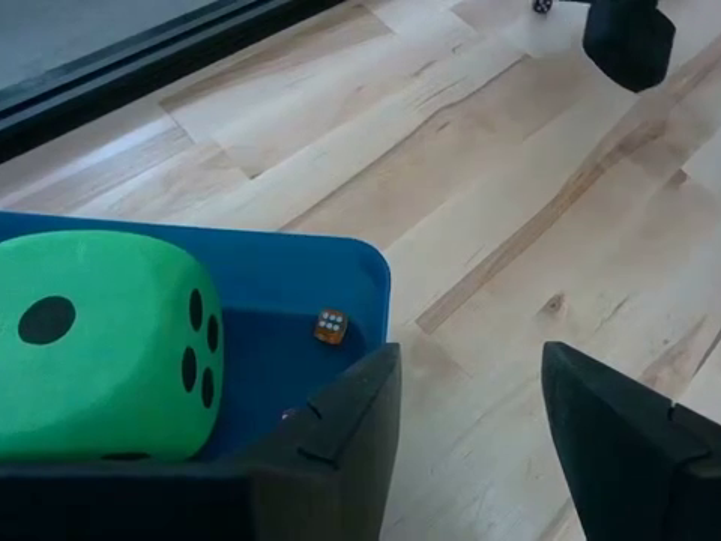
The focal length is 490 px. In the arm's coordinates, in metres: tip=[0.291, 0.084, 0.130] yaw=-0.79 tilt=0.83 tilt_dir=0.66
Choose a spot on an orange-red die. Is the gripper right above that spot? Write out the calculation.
Orange-red die: pixel (331, 323)
Going straight down, the gripper lands at: (412, 447)
Error right in the image ≈ -0.044 m
Error up in the image ≈ 0.058 m
Image right, in the arm's axes = (cos(yaw), sin(yaw)) = (cos(-0.79), sin(-0.79)) = (0.704, -0.710)
Image up, in the arm's axes = (-sin(yaw), cos(yaw)) = (0.710, 0.704)
Move = error right · image right + error up · image up = -0.044 · (0.704, -0.710) + 0.058 · (0.710, 0.704) = (0.010, 0.072) m
New position = tip + move = (0.291, 0.084) + (0.010, 0.072) = (0.301, 0.156) m
Distance to move = √(0.010² + 0.072²) = 0.073 m
Lined up (within 0.02 m)? 0.073 ≥ 0.02, so no
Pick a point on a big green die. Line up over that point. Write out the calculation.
Big green die: pixel (84, 328)
Going straight down, the gripper lands at: (412, 447)
Error right in the image ≈ -0.120 m
Error up in the image ≈ 0.025 m
Image right, in the arm's axes = (cos(yaw), sin(yaw)) = (cos(-0.79), sin(-0.79)) = (0.704, -0.710)
Image up, in the arm's axes = (-sin(yaw), cos(yaw)) = (0.710, 0.704)
Move = error right · image right + error up · image up = -0.120 · (0.704, -0.710) + 0.025 · (0.710, 0.704) = (-0.067, 0.103) m
New position = tip + move = (0.291, 0.084) + (-0.067, 0.103) = (0.224, 0.187) m
Distance to move = √((-0.067)² + 0.103²) = 0.123 m
Lined up to begin with (within 0.02 m)? 0.123 ≥ 0.02, so no
